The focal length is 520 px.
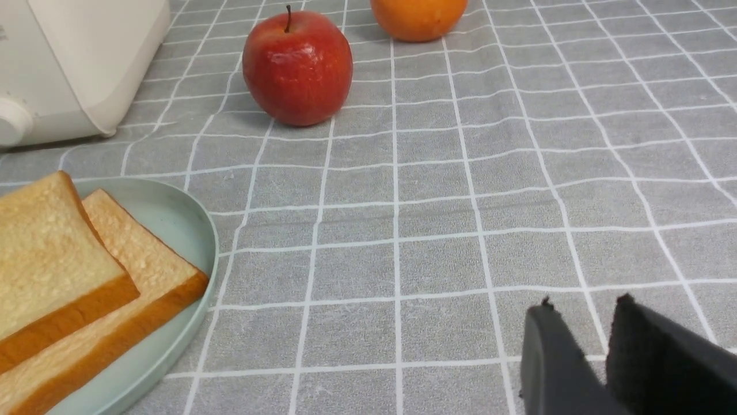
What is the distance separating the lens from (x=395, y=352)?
251 millimetres

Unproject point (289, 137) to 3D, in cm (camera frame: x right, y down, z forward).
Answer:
(-6.8, -6.0, 39.5)

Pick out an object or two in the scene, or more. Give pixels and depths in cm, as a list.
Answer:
- toast [46,248]: 27.9 cm

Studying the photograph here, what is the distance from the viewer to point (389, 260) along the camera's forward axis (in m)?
0.296

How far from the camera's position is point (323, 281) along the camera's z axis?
0.290 meters

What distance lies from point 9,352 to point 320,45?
0.258 meters

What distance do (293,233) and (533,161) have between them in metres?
0.164

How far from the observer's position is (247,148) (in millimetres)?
384

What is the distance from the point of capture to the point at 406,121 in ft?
1.309

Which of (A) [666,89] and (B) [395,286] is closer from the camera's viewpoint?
(B) [395,286]

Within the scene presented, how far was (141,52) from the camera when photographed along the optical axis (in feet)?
1.473

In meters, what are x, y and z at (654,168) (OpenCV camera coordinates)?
(0.173, -0.030, 0.330)

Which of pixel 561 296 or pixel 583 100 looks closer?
pixel 561 296

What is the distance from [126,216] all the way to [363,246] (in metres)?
0.143

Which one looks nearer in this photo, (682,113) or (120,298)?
(120,298)

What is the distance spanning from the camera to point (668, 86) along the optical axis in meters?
0.398

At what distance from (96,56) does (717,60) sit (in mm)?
474

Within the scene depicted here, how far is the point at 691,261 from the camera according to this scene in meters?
0.272
